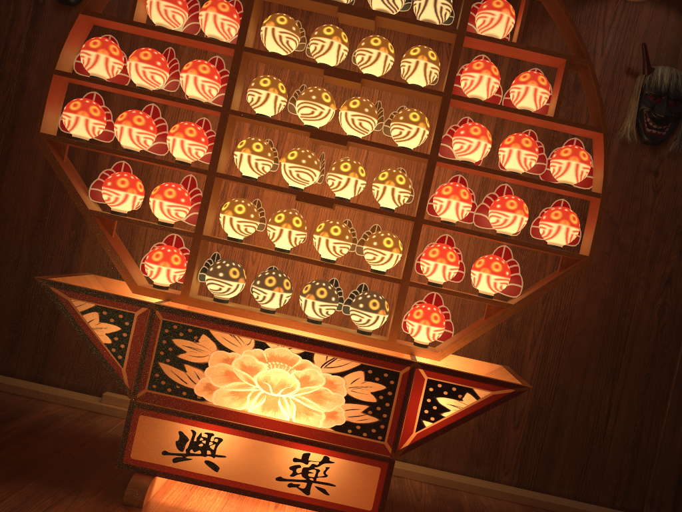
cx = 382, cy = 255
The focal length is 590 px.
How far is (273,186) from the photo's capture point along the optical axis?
6.63ft

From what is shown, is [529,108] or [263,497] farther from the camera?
[529,108]

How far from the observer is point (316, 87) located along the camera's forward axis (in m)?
2.04

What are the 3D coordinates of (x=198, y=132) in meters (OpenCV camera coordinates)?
(-0.63, -0.43, 2.03)

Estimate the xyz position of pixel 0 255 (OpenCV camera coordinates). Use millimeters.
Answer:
(-1709, -1, 2635)

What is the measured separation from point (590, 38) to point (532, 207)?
81 centimetres

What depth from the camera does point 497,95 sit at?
2.15m

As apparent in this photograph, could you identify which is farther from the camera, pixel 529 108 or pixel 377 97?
pixel 377 97

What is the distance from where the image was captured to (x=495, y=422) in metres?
2.67

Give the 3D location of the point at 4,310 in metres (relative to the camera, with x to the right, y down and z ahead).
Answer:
(-1.69, 0.24, 2.64)

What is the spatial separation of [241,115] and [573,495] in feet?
7.14

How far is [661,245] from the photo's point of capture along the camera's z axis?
8.76ft

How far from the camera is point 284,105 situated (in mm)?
2066

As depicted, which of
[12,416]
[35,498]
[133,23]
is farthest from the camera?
[12,416]

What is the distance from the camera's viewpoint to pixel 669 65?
105 inches

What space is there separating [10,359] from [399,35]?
227 cm

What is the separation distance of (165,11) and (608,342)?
2252 millimetres

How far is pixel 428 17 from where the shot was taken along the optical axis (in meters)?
2.04

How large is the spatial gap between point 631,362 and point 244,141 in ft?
6.37

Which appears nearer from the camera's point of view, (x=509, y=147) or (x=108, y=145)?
(x=509, y=147)

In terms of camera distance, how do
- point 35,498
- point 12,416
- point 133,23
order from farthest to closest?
point 12,416, point 133,23, point 35,498

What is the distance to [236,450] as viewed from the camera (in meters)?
1.91

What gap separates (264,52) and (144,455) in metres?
1.39
